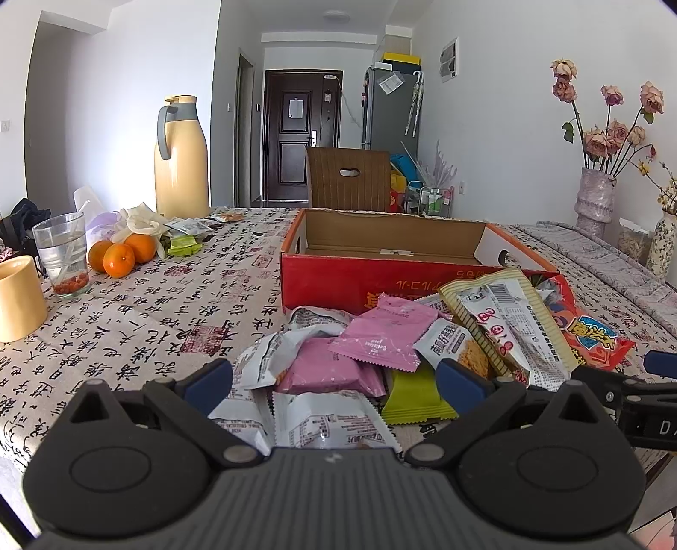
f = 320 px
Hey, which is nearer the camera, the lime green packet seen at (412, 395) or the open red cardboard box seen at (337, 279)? lime green packet
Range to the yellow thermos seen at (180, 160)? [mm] 638
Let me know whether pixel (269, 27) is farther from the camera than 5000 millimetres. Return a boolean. false
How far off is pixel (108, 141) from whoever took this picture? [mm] 2362
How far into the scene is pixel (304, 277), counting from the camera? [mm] 317
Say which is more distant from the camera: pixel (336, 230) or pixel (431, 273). pixel (336, 230)
